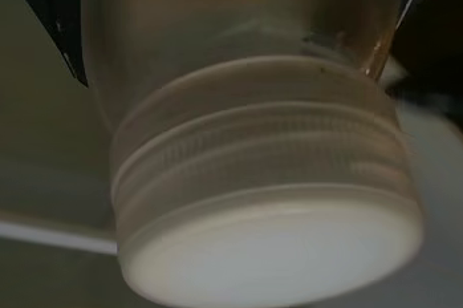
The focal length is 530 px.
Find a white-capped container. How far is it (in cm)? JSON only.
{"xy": [231, 73], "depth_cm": 6.2}
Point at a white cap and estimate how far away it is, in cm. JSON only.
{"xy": [263, 195], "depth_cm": 5.7}
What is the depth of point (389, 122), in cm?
6.5
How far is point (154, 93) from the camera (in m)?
0.067
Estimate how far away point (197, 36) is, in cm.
6.6
